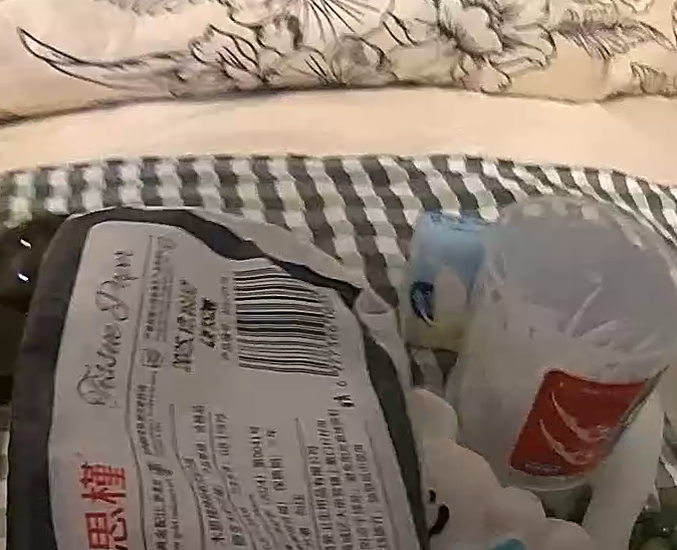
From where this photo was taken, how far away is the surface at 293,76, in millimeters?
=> 374
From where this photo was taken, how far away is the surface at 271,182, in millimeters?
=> 302
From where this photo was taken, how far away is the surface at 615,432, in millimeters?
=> 162
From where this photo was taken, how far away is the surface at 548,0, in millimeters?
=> 402
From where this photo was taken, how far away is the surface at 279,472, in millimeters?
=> 103
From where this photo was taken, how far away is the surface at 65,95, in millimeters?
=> 336
